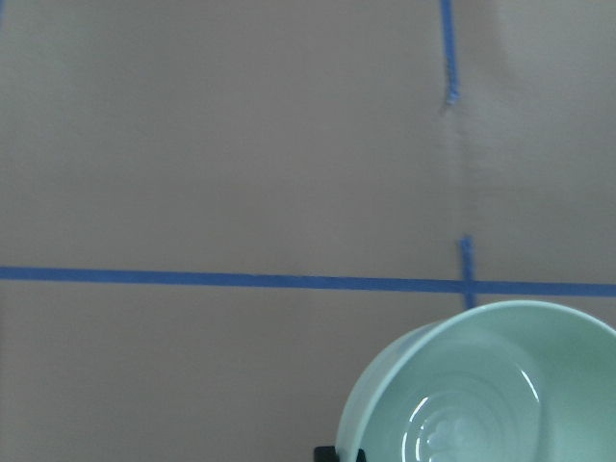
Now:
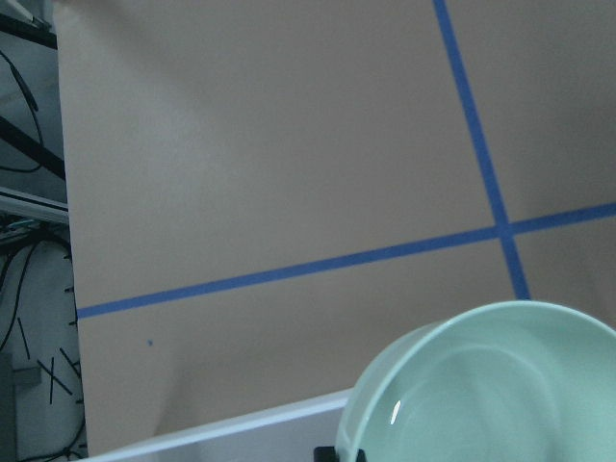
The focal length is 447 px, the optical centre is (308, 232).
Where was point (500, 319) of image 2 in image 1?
moved
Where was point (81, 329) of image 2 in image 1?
out of view
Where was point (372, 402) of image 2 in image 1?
moved
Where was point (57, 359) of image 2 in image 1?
out of view
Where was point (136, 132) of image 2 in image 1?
out of view
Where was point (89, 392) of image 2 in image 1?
out of view
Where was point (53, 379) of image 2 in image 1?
out of view
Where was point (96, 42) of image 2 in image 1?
out of view
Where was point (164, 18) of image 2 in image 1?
out of view
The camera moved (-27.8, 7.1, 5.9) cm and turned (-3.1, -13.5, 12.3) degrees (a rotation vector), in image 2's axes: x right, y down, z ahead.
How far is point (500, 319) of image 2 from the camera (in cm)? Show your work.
Same point in image 1: it moved, so can't triangulate
Depth ≈ 20.3 cm
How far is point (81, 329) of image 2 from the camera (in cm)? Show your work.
Same point in image 1: out of view, so can't triangulate
Depth ≈ 42.7 cm
